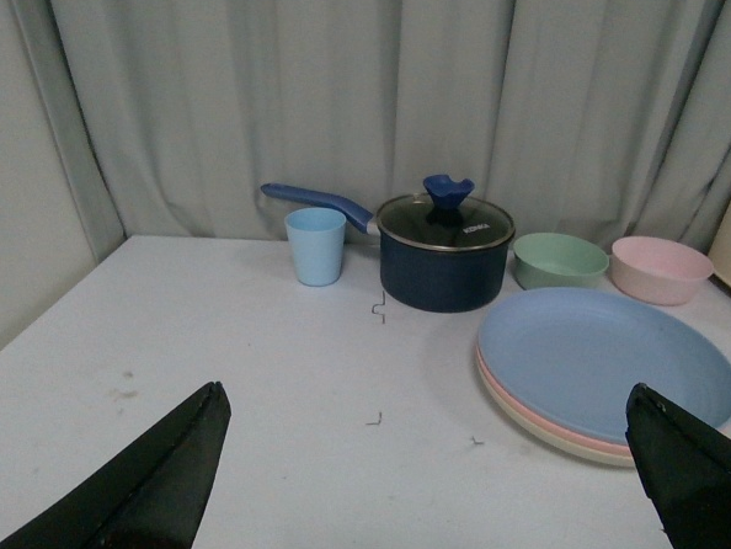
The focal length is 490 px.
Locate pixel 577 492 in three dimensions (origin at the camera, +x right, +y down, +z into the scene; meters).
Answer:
(0.164, 0.168, 0.370)

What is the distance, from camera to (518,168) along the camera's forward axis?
0.646 meters

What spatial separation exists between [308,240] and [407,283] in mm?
132

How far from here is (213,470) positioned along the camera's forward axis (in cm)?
9.4

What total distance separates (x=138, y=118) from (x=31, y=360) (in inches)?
12.60

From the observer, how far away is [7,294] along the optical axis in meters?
0.542

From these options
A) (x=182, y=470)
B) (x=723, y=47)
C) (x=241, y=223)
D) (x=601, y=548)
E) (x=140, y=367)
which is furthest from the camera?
(x=241, y=223)

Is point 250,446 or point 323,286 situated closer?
point 250,446

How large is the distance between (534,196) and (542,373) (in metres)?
0.287

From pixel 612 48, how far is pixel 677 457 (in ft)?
1.997

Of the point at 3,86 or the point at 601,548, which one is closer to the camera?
the point at 601,548

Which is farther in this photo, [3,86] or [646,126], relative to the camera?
[646,126]

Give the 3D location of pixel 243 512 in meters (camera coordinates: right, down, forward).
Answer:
(-0.090, 0.176, 0.358)

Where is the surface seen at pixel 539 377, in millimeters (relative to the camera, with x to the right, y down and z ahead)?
(169, 100, 473)

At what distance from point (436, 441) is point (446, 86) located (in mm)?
413

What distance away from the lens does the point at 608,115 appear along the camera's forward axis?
607 mm

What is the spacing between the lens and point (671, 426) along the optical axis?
0.277ft

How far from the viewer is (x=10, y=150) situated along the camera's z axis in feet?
1.746

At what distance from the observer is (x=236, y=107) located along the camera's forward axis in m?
0.618

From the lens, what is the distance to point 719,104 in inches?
22.78

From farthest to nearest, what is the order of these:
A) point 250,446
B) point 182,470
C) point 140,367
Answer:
point 140,367 → point 250,446 → point 182,470

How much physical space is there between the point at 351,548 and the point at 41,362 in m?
0.381

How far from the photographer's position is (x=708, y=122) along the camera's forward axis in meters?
0.593
